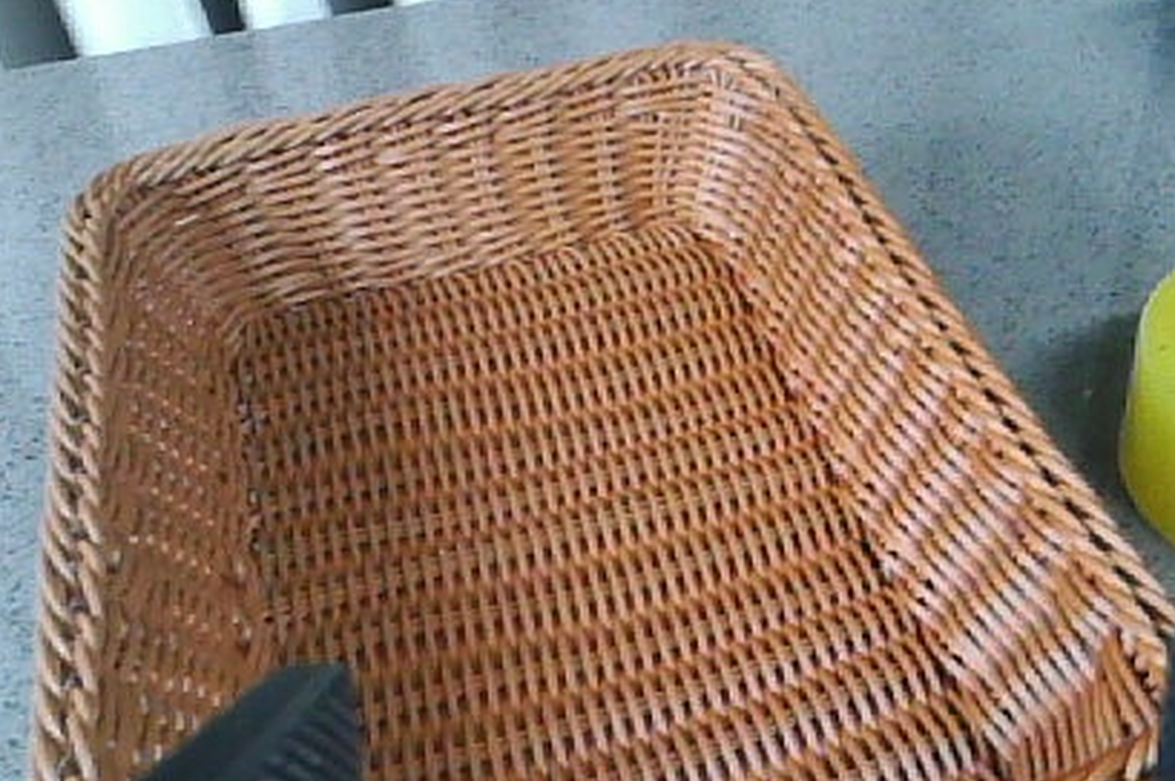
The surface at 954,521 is 3.9 centimetres above the tabletop.
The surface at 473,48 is 0.0 centimetres above the tabletop.
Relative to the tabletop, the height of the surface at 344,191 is 4.6 centimetres.
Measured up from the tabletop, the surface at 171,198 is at 5.6 centimetres.
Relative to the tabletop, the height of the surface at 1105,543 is 6.6 centimetres.
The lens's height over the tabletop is 31.6 centimetres.
